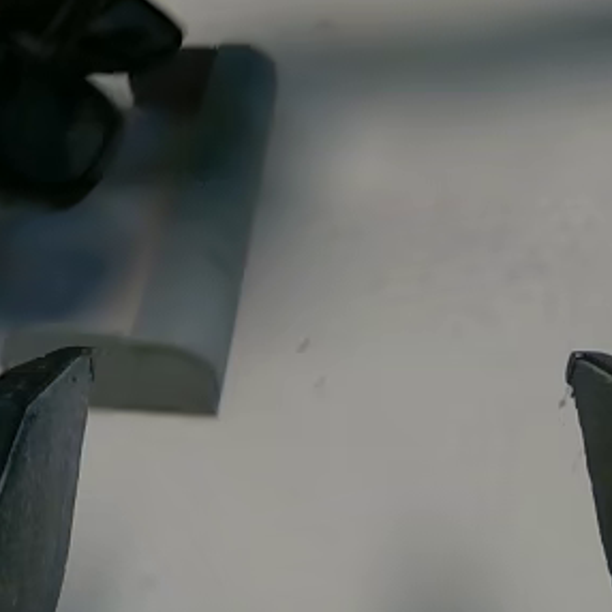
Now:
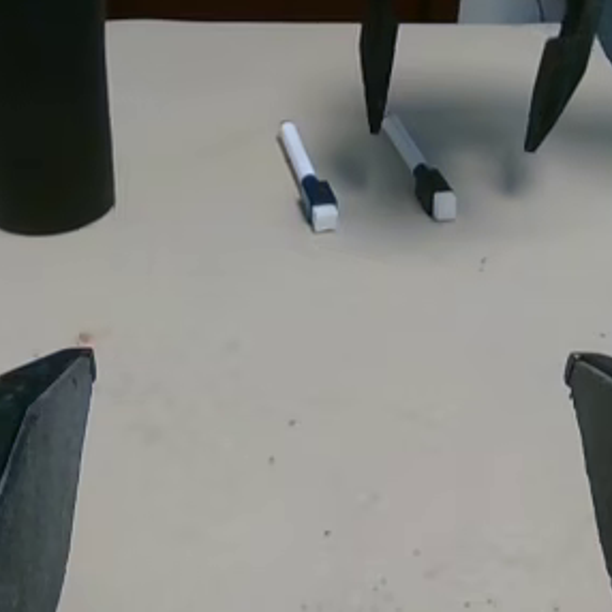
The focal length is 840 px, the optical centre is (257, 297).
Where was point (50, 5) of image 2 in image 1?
out of view
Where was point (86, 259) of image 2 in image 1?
out of view
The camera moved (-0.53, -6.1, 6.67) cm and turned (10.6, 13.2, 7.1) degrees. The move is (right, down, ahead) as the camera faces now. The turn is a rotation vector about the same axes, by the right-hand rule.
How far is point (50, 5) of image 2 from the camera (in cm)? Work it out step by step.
Match in image 1: out of view, so can't triangulate
Estimated depth ≈ 31.8 cm
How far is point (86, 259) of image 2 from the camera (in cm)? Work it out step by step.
Match in image 1: out of view, so can't triangulate
Estimated depth ≈ 35.8 cm
